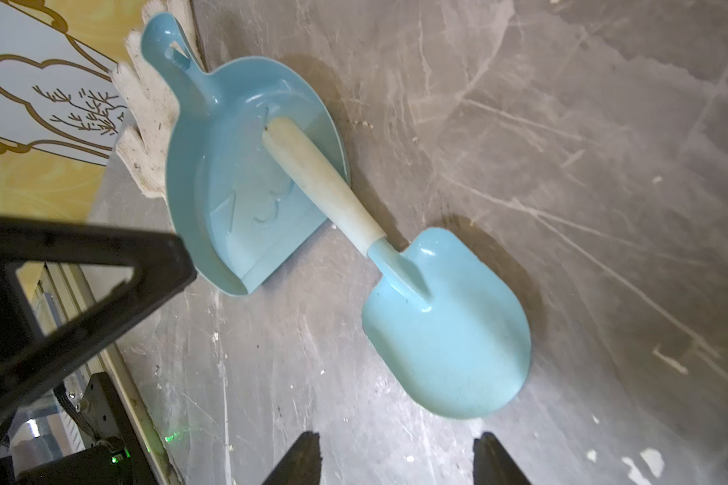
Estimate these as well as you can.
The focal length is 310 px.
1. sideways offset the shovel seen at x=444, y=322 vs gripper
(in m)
right: 0.028 meters
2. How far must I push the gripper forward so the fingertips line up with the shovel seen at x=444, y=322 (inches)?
2.9 inches
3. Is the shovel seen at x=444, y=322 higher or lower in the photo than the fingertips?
higher
